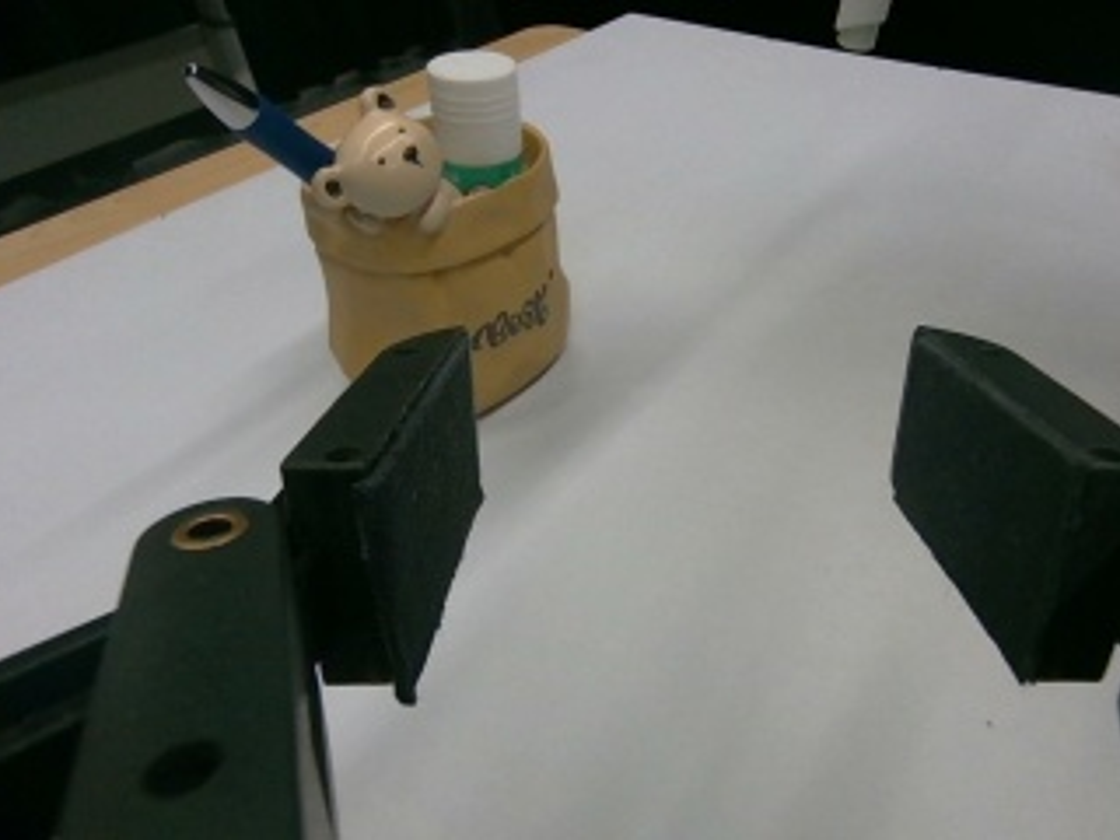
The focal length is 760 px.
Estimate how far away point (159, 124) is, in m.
1.553
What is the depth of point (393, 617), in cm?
7.9
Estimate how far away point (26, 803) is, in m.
0.062
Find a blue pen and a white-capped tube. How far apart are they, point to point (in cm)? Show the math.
Blue pen: at (264, 120), depth ≈ 18.1 cm
White-capped tube: at (474, 106), depth ≈ 21.3 cm
Offset across the image ≈ 4.7 cm
Depth offset = 21.3 − 18.1 = 3.2 cm
Distance = √(offset across the image² + depth offset²) = √(4.7² + 3.2²) = 5.7 cm
